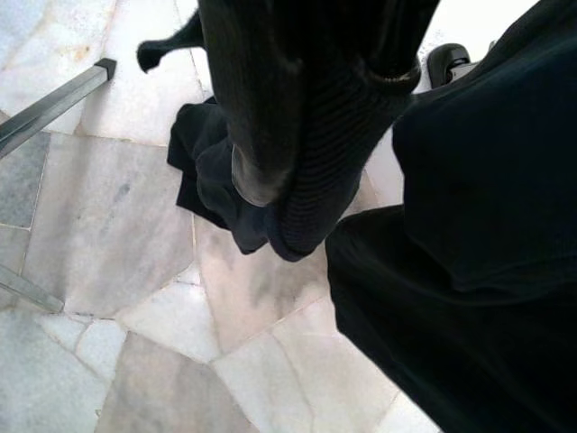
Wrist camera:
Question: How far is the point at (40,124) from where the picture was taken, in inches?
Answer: 17.5 inches.

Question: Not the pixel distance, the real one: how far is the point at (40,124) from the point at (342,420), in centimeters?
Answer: 70.3 centimeters.

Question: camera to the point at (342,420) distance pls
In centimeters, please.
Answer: 69.5 centimeters.

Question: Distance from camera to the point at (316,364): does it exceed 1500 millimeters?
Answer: No.

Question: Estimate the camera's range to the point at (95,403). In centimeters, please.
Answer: 67.1 centimeters.

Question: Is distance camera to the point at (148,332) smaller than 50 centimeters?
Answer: No.

